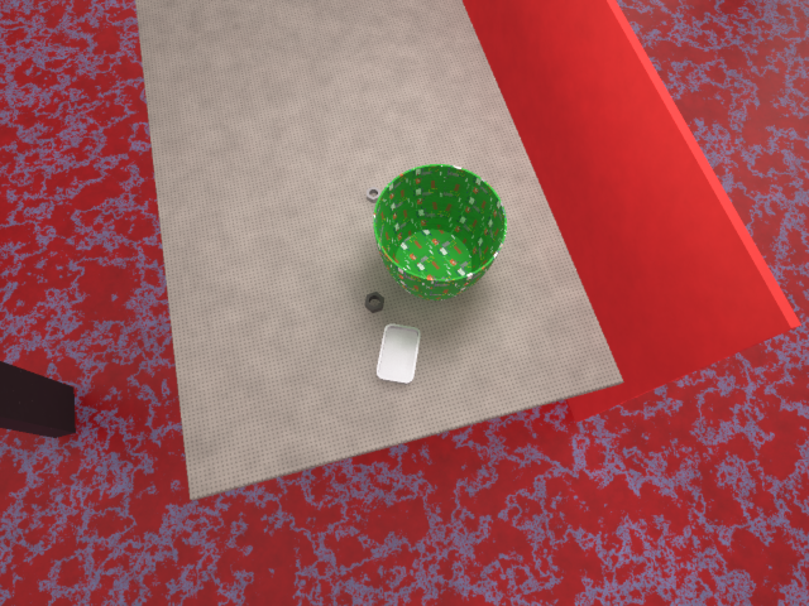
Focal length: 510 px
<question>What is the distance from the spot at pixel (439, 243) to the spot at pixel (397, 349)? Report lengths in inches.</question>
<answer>10.6 inches.</answer>
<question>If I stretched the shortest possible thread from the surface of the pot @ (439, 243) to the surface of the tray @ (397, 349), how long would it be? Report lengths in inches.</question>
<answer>2.5 inches.</answer>
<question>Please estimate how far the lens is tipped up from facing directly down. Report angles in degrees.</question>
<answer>21°.</answer>
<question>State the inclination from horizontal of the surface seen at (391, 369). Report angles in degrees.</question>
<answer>0°.</answer>
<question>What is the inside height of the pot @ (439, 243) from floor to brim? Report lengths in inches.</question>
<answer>7.6 inches.</answer>
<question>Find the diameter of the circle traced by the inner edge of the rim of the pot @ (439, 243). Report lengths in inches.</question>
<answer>9.8 inches.</answer>
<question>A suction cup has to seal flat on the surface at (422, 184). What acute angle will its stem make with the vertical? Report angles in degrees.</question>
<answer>84°.</answer>
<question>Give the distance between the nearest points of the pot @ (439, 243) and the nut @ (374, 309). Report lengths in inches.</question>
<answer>1.7 inches.</answer>
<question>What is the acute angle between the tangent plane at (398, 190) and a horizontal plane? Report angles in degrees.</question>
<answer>86°.</answer>
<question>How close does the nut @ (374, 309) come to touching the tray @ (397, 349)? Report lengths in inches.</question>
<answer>1.6 inches.</answer>
